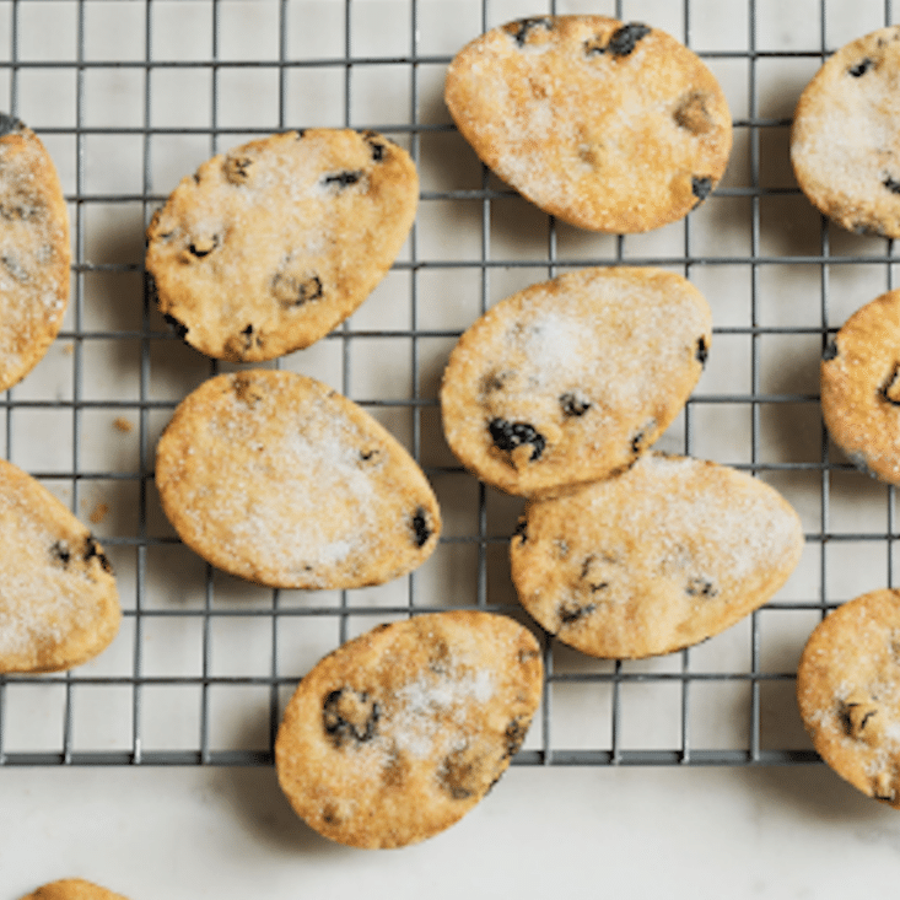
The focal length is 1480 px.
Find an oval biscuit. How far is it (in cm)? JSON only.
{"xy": [652, 556], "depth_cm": 35.9}
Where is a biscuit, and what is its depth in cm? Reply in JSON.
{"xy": [592, 118], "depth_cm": 36.2}
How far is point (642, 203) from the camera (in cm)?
36.2
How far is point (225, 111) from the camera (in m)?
0.382
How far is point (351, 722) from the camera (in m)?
0.359
